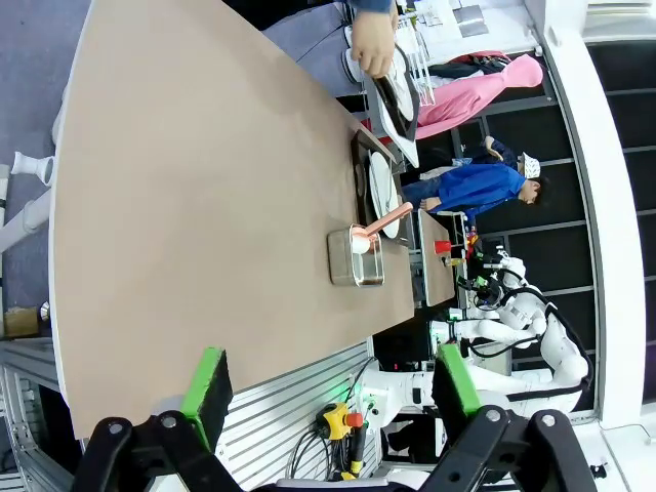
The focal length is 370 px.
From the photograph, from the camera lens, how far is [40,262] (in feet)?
2.95

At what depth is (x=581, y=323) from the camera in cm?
392.0

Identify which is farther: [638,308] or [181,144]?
[638,308]

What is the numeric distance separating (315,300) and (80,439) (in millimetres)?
464

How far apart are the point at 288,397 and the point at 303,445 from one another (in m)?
0.14

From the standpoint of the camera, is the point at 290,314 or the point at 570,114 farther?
the point at 570,114

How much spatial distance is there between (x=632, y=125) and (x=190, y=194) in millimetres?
5301

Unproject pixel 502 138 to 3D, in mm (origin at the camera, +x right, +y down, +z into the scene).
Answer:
(2358, -1517, 4469)

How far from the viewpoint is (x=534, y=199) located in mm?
2246

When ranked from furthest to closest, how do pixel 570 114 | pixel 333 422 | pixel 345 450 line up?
pixel 570 114 > pixel 345 450 > pixel 333 422

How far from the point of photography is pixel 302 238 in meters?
0.65

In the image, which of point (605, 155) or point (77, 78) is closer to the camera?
point (77, 78)

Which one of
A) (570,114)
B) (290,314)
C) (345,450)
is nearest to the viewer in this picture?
(290,314)

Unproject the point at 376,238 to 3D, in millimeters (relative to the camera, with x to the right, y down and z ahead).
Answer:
(112, -31, 841)

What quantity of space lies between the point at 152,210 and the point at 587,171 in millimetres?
4817

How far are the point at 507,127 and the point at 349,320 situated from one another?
15.475ft

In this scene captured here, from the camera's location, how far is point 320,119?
0.78m

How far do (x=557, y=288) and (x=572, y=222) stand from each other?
0.85 metres

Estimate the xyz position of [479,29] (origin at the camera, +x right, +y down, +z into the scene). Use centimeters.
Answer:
(222.9, -326.7, 446.3)

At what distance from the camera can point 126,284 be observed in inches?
12.80

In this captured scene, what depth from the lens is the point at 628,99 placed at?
3.41 metres

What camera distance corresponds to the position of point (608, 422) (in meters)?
3.38

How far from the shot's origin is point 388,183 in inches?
44.49
